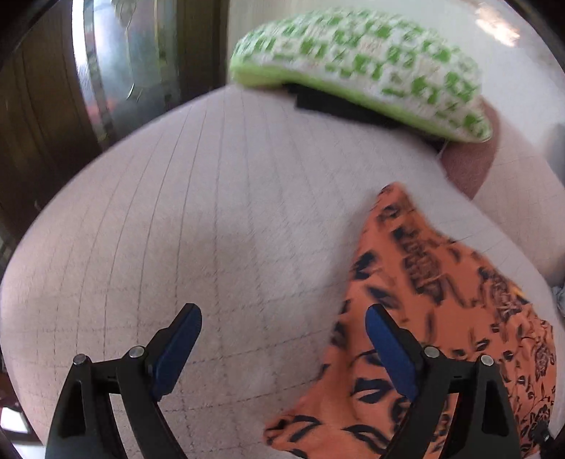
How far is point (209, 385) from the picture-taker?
0.401ft

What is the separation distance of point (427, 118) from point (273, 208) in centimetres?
32.5

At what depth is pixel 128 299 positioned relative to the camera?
14.9 centimetres

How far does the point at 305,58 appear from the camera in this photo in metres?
0.322

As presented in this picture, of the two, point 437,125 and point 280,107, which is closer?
point 437,125

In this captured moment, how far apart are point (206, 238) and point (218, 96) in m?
0.375

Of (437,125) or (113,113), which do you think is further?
(113,113)

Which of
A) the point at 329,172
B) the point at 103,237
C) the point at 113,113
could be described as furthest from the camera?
the point at 113,113

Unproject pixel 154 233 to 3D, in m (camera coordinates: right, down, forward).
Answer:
(-0.125, 0.002, 0.193)

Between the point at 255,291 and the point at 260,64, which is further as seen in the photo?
the point at 260,64

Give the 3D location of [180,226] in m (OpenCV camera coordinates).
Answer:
(-0.101, -0.004, 0.204)

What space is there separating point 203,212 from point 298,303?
0.428 feet

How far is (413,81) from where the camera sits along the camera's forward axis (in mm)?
254

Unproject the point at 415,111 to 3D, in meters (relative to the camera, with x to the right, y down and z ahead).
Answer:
(0.233, -0.213, 0.299)

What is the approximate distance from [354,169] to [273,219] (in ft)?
0.509

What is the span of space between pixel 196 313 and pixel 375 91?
1.350 feet

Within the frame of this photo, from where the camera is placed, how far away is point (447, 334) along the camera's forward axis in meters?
0.153

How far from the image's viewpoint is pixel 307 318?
0.168 m

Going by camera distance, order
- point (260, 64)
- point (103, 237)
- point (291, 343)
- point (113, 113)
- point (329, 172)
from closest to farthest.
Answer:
point (291, 343) < point (103, 237) < point (329, 172) < point (260, 64) < point (113, 113)

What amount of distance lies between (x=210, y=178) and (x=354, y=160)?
0.208m

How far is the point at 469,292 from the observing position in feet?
0.606

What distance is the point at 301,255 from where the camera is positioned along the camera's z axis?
20.4 cm

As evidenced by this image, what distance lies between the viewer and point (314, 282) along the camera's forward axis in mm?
189
